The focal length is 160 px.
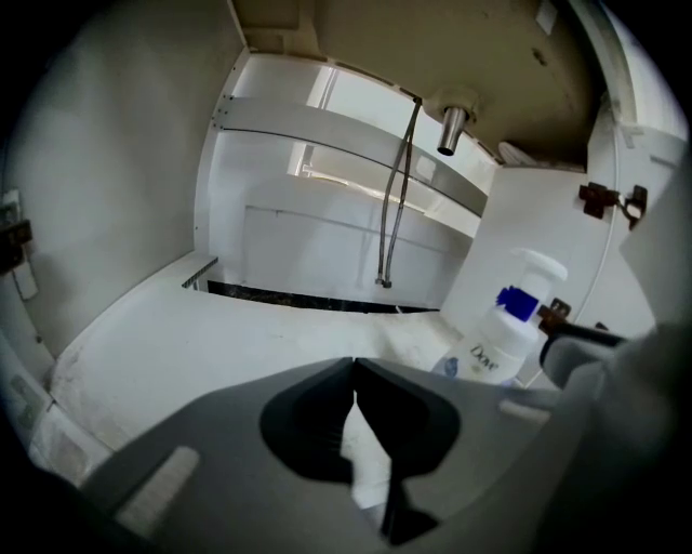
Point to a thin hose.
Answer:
(390, 193)

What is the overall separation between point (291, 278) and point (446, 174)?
534 millimetres

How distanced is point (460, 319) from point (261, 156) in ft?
1.838

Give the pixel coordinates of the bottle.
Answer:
(498,347)

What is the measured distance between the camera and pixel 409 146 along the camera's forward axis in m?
0.317

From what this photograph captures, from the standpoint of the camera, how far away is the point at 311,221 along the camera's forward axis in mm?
403

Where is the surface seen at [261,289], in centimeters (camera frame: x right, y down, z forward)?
(-26.2, 3.8, 45.3)

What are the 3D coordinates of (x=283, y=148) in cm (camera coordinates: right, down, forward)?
(-14.9, -29.5, 30.4)

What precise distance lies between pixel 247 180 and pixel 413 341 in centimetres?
48.3

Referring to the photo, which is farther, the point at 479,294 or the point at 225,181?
the point at 225,181

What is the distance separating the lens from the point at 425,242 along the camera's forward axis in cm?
49.8

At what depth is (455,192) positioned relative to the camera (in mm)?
403

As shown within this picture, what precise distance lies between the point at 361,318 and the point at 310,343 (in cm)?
9.7

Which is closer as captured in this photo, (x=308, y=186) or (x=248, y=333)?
(x=248, y=333)

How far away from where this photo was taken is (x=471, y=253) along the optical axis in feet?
0.912

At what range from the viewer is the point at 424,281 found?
0.566 metres

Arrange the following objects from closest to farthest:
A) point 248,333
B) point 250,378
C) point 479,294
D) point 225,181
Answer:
point 250,378 < point 248,333 < point 479,294 < point 225,181

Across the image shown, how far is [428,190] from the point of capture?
0.398 metres

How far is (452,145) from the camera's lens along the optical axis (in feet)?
0.634
